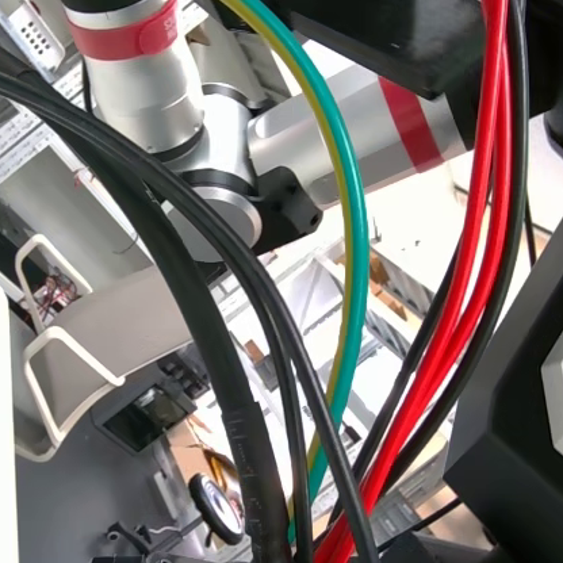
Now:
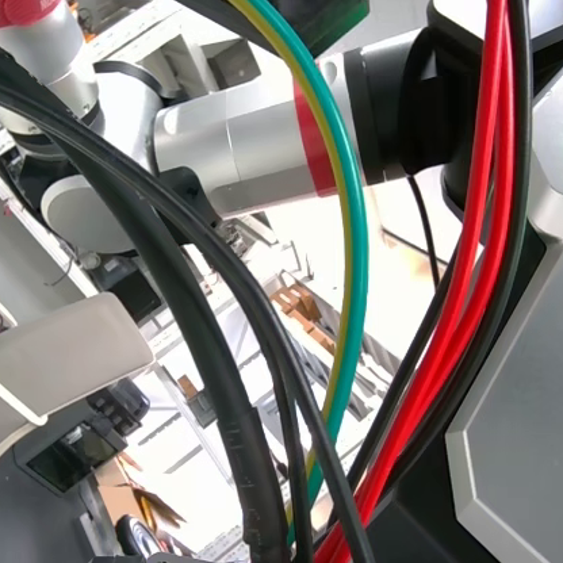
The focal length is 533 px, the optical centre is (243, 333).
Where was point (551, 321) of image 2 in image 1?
out of view
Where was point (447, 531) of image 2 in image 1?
[543, 458]
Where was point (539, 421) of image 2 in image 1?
out of view
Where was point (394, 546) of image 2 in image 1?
[487, 476]
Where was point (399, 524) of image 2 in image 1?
[493, 454]
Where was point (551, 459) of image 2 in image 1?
out of view
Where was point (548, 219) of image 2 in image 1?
out of view
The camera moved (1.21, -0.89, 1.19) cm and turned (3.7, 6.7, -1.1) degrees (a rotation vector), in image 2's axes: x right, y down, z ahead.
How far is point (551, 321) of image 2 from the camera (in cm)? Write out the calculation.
In image 1: out of view, so can't triangulate
Depth by eye ≈ 16.5 cm
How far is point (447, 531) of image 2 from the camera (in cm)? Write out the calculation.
In image 1: (543, 458)
Lens distortion: small
Corrected for the turn = (543, 458) rotated by (-3.7, -6.7, 1.1) degrees = (467, 492)
Disparity in y = 492 - 531 = -39 px
Pixels from centre = 492 - 333 = 159 px
Depth = (focal length · move down - pixels from centre · move ahead) / disparity = (533 · (-0.89) - 159 · 1.19) / (-39) = (-474.37 - 189.21) / (-39) = -663.58 / (-39) = 17.0 cm
